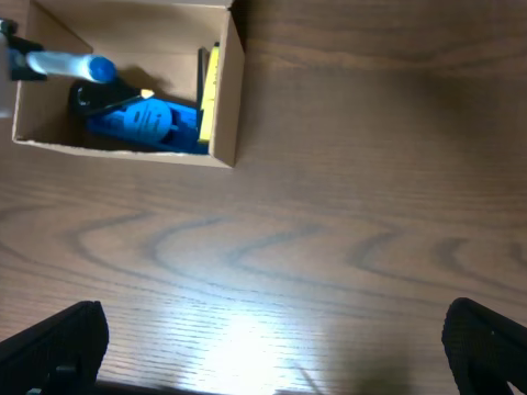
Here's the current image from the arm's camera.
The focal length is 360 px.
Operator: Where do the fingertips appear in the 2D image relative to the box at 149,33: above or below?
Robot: In the 2D image, the fingertips are below the box at 149,33.
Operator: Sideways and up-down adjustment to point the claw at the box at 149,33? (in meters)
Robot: Adjust 0.132 metres left and 0.072 metres up.
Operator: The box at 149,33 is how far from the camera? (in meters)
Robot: I'd say 0.374 metres.
